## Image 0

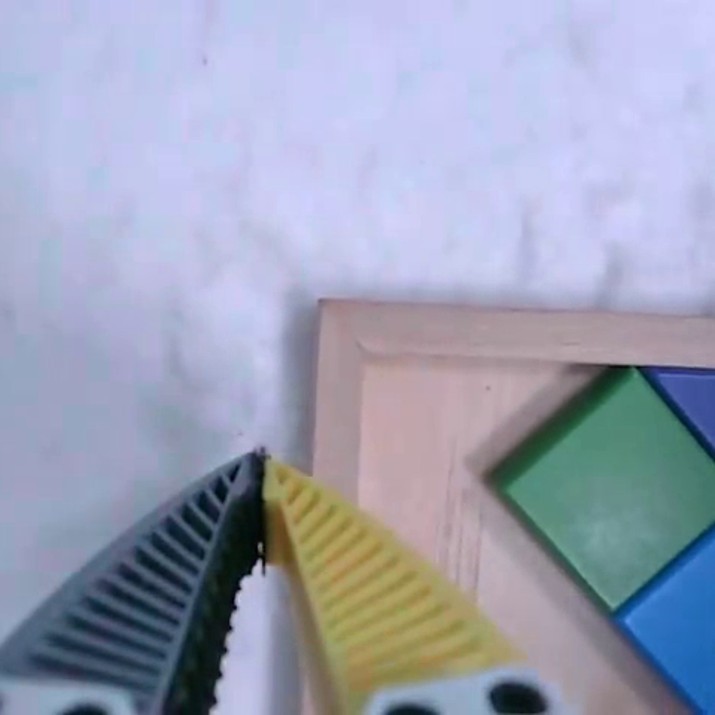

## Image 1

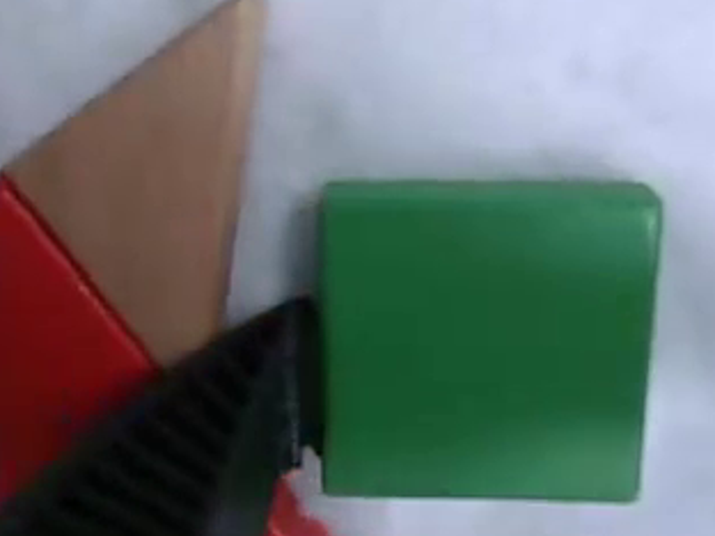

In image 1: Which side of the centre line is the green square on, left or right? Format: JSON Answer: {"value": "right"}
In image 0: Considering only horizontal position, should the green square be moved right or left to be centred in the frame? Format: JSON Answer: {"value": "left"}
